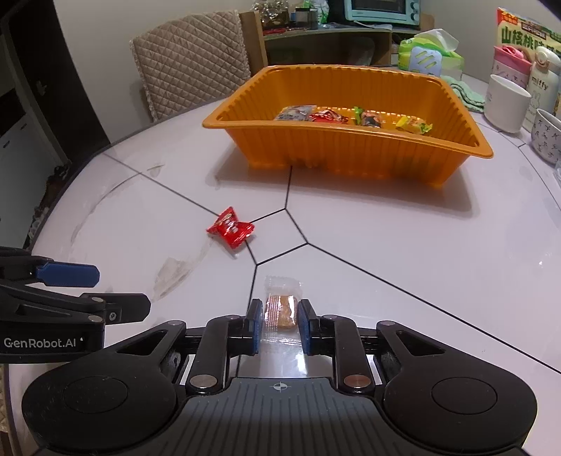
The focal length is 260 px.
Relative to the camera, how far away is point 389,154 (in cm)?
21.3

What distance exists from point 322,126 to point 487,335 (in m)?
0.211

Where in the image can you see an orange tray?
(350, 158)

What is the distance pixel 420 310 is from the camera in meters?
0.165

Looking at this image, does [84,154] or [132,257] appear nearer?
[132,257]

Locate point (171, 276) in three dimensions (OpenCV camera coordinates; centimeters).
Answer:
(-9.2, 2.9, 21.1)

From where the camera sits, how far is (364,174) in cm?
25.3

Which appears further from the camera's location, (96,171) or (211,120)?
(96,171)

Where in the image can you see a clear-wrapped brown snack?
(282, 310)

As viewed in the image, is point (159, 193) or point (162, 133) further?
point (162, 133)

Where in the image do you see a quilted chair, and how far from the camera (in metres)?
(193,59), 0.793 metres

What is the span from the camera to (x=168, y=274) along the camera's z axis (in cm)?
21.3

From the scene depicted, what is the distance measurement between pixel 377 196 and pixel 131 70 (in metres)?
1.259

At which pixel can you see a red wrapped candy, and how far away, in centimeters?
[231, 228], 21.0 centimeters

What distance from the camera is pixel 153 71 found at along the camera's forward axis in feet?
2.496

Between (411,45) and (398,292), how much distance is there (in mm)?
599

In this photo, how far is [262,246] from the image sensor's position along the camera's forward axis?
0.716 ft

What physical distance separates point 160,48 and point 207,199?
0.900 m

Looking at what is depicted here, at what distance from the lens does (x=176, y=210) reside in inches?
10.33

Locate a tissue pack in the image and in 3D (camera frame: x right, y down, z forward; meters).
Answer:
(431,52), at (0.270, -0.337, 0.316)

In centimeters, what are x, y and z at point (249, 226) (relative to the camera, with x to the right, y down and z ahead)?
(-2.5, -1.3, 21.5)

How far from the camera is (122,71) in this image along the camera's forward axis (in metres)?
0.861
